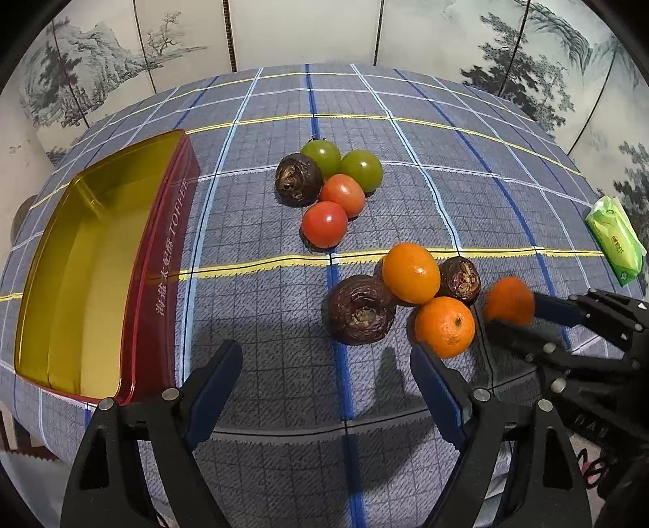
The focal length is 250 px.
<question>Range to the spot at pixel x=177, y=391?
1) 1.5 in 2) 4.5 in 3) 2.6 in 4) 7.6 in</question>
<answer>3)</answer>
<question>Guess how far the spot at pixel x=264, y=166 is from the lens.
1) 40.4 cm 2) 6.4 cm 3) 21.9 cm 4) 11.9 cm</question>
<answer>3)</answer>
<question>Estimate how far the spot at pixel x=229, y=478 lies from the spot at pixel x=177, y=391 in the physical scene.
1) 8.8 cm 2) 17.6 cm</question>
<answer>1)</answer>
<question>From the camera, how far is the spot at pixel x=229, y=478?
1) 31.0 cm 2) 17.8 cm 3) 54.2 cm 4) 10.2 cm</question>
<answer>4)</answer>
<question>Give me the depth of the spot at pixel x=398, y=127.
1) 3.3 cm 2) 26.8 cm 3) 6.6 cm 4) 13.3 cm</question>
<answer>2)</answer>
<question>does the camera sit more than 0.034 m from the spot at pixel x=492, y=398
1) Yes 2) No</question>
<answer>1)</answer>
